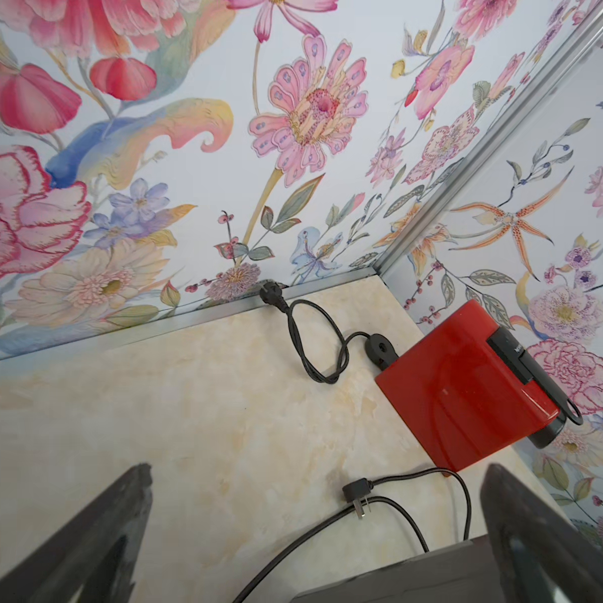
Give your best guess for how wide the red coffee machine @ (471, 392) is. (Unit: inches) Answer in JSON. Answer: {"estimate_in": 8}
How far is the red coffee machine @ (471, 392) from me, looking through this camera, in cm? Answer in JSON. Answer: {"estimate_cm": 50}
